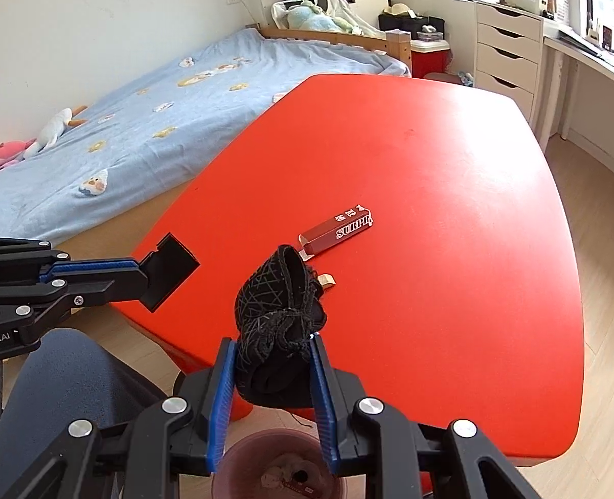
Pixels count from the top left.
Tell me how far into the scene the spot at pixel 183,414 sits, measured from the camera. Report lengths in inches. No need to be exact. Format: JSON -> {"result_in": 3}
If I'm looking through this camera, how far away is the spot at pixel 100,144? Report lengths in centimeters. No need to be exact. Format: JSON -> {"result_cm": 87}
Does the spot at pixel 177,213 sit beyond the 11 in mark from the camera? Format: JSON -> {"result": true}
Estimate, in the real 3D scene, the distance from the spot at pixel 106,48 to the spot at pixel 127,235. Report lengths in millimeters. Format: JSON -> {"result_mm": 1288}
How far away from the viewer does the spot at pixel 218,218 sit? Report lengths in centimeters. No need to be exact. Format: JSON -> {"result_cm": 38}
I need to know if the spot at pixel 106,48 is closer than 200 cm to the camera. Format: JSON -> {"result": true}
